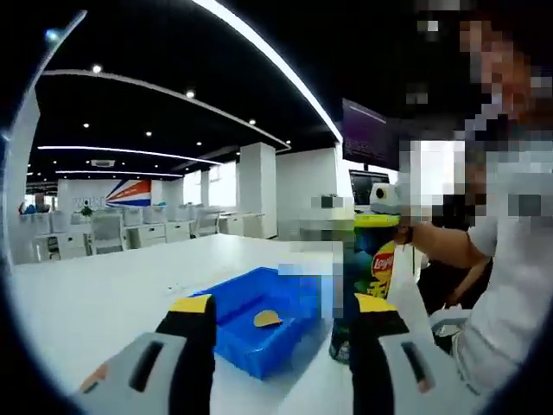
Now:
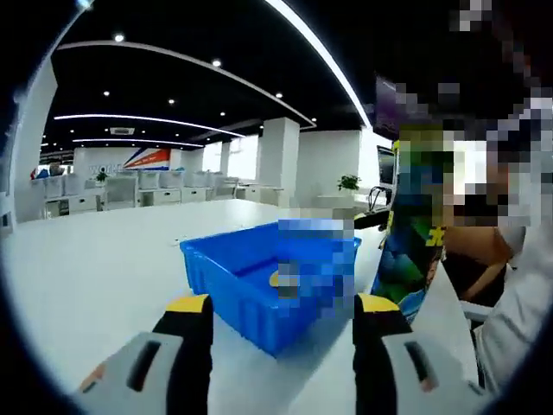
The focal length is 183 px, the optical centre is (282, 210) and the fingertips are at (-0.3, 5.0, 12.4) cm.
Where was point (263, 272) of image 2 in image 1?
[249, 314]
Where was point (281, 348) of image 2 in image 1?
[265, 373]
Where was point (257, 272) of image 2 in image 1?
[244, 315]
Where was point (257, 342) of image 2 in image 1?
[244, 371]
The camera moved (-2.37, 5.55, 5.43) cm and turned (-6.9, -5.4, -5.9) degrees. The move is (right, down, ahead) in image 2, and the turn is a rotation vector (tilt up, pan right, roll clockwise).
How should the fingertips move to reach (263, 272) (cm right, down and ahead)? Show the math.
In image 1: (249, 314)
Lens distortion: too large to triangulate
Depth ~ 29.4 cm
Right of the camera ~ -3.1 cm
Down from the camera ~ 10.4 cm
Offset = (right, down, depth) - fingertips = (-3.1, 10.4, 29.4) - (-0.3, 5.0, 12.4) = (-2.8, 5.4, 17.0) cm
Between the fingers? no
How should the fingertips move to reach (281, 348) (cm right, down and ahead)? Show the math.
In image 1: (265, 373)
Lens distortion: too large to triangulate
Depth ~ 13.4 cm
Right of the camera ~ -0.1 cm
Down from the camera ~ 12.9 cm
Offset = (right, down, depth) - fingertips = (-0.1, 12.9, 13.4) - (-0.3, 5.0, 12.4) = (0.2, 7.9, 1.0) cm
Between the fingers? no
